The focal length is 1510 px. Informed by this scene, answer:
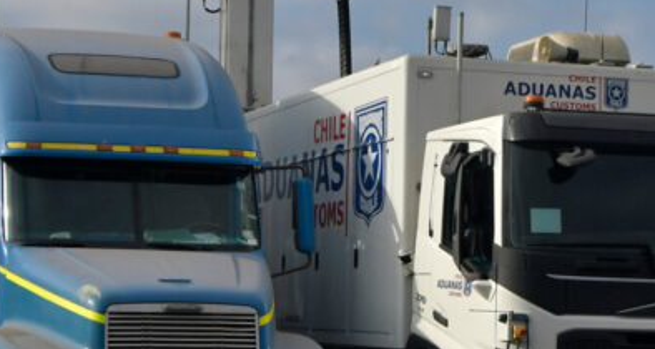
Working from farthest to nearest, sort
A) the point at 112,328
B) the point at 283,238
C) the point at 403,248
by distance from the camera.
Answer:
the point at 283,238
the point at 403,248
the point at 112,328

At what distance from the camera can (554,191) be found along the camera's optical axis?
34.0 ft

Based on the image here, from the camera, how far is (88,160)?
36.7 ft

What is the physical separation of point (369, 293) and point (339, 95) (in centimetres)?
185

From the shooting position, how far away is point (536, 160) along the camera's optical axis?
1042 cm

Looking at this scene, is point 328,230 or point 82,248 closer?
point 82,248

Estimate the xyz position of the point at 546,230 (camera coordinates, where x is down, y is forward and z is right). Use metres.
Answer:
(0.38, 10.30, 1.49)

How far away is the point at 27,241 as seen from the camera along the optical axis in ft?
35.9

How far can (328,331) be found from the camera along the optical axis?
13.3m

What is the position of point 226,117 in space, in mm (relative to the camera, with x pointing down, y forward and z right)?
(-451, 11851, -791)

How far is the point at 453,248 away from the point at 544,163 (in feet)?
3.08

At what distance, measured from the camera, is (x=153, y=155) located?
1130 cm

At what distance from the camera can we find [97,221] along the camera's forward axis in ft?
36.4

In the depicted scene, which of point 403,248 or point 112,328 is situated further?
point 403,248

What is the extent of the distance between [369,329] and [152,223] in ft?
7.45

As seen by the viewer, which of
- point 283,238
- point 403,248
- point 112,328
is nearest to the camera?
point 112,328

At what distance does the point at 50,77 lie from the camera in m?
11.7

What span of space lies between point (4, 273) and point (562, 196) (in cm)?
407

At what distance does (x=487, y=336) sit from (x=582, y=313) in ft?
2.26

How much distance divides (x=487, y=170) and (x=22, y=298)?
3437mm

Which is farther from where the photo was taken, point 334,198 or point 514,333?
point 334,198

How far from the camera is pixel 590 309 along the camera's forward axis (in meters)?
10.2

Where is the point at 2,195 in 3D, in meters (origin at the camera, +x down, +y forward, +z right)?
(0.15, 11.13, -2.42)
